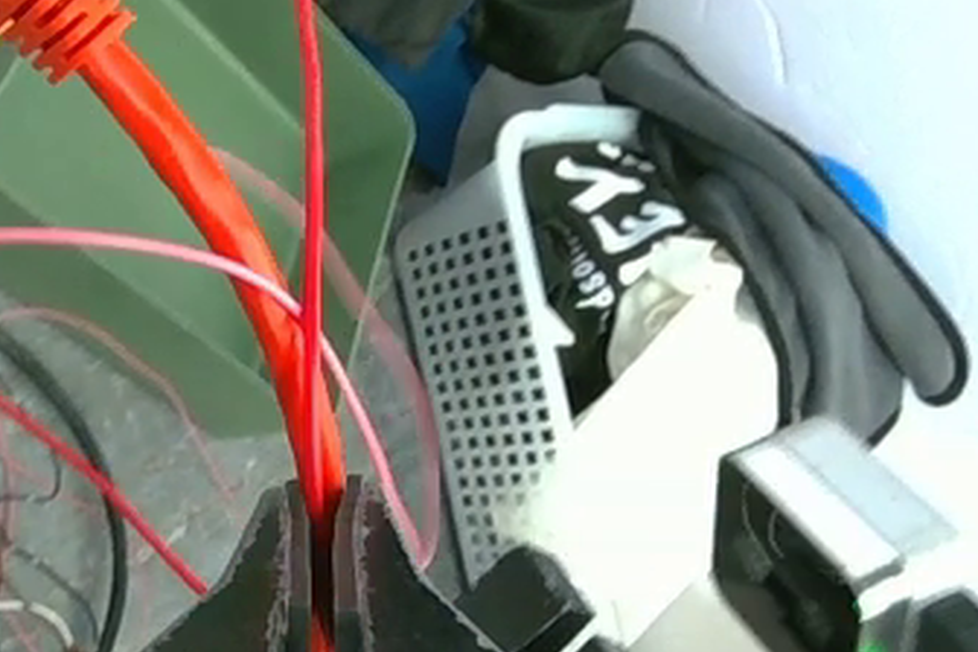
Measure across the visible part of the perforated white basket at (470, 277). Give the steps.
Actual span ≈ 21.1 cm
Opposite edges: (448, 501), (530, 114)
Span in pixels = √((530 - 448)² + (501 - 114)²) = 396 px
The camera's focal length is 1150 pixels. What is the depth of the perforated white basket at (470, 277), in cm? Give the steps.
Depth = focal length · actual span / span in pixels = 1150 · 21.1 / 396 = 61.3 cm
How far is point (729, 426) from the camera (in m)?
0.58
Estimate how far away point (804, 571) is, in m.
0.20
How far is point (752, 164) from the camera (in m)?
0.61
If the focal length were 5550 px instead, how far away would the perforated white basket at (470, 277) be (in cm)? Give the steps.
Depth = focal length · actual span / span in pixels = 5550 · 21.1 / 396 = 295.7 cm
